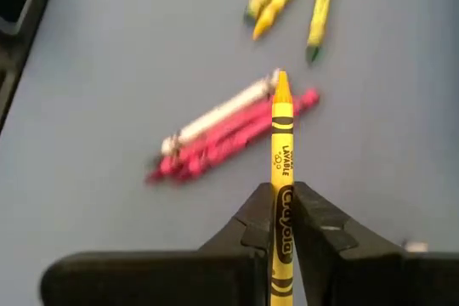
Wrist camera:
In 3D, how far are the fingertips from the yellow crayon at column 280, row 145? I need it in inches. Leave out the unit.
0.9
